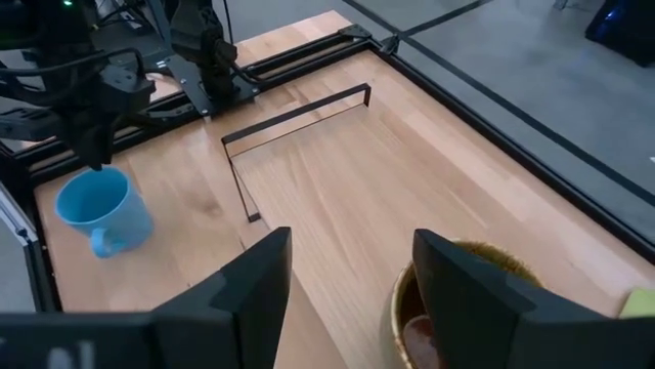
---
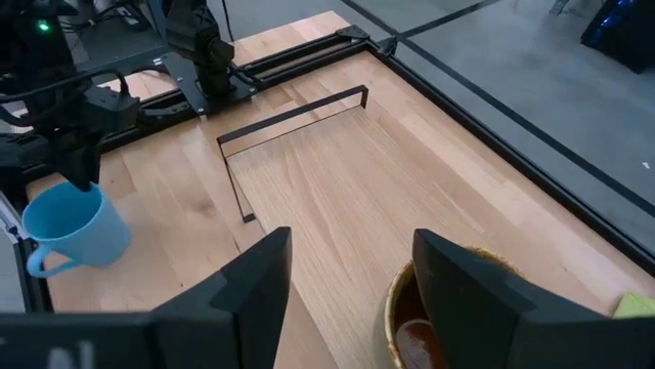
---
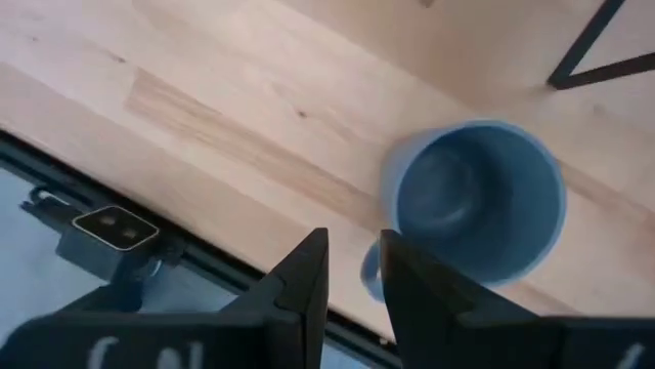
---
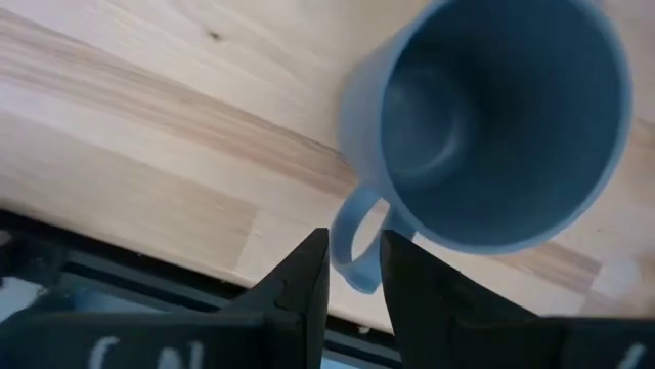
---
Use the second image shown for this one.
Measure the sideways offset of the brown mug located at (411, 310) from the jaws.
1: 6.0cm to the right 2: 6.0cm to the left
1: 6.0cm to the right
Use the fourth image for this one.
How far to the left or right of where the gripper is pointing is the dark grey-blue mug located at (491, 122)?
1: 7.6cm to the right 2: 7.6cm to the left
1: 7.6cm to the right
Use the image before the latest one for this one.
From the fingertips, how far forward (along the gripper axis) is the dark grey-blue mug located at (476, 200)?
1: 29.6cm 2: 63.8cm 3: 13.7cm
3: 13.7cm
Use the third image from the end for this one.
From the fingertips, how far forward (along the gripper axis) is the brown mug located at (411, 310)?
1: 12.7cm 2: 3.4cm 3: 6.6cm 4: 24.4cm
1: 12.7cm
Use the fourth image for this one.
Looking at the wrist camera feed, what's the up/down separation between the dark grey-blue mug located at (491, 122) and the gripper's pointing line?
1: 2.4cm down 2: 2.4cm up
2: 2.4cm up
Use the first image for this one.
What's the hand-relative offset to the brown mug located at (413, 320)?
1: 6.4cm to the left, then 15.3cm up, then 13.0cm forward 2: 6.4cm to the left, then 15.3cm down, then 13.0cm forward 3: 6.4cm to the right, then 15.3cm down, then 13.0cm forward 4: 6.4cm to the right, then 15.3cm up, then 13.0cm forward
3: 6.4cm to the right, then 15.3cm down, then 13.0cm forward
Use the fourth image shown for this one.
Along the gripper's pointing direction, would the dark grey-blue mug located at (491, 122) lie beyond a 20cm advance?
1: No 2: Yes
1: No
